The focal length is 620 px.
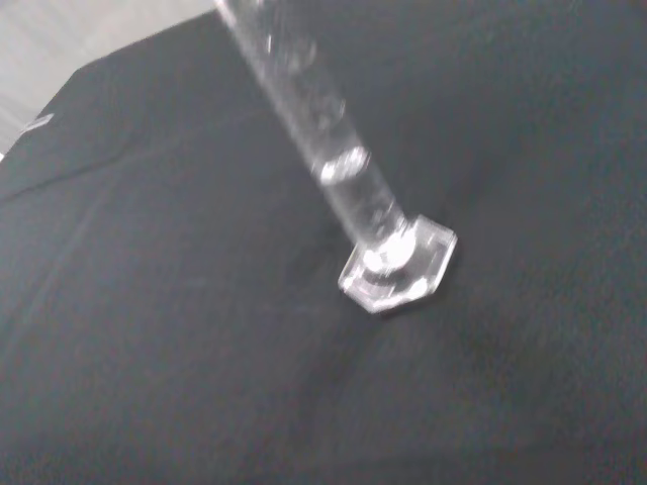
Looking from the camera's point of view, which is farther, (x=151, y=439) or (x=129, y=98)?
(x=129, y=98)

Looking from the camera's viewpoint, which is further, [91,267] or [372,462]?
[91,267]

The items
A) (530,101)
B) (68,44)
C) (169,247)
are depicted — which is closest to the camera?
(530,101)

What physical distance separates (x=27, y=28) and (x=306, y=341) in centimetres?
148.4

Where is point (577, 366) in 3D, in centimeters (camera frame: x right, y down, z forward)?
(9.6, 4.7, 23.9)

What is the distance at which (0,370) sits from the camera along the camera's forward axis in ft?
1.355

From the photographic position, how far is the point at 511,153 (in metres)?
0.349

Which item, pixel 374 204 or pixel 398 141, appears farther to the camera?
pixel 398 141

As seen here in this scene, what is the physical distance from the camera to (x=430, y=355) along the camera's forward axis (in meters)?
0.271

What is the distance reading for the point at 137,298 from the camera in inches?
15.93

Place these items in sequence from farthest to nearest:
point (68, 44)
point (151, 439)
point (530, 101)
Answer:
point (68, 44) > point (530, 101) > point (151, 439)

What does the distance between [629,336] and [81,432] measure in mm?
273

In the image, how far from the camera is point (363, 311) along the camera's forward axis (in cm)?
30.8

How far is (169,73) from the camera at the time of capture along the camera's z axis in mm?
711

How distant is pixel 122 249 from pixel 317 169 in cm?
24.3

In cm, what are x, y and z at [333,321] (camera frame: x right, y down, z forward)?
(0.3, 4.0, 31.2)

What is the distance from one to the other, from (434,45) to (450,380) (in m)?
0.310

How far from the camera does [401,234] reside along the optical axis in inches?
11.84

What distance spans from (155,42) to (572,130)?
2.088ft

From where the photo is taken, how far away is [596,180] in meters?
0.306

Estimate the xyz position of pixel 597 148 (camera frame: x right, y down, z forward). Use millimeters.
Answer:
(141, -50, 322)

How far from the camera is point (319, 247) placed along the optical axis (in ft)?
1.184

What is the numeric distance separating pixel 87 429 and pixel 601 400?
256 mm
